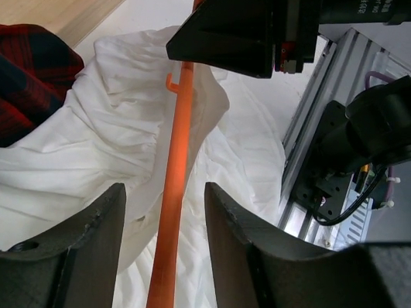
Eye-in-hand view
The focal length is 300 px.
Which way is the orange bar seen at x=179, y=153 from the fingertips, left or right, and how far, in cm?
right by 1.2 cm
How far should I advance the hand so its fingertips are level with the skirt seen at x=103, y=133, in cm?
roughly 12.2 cm
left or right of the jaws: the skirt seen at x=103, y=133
left
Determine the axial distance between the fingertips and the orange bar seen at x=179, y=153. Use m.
roughly 0.027 m
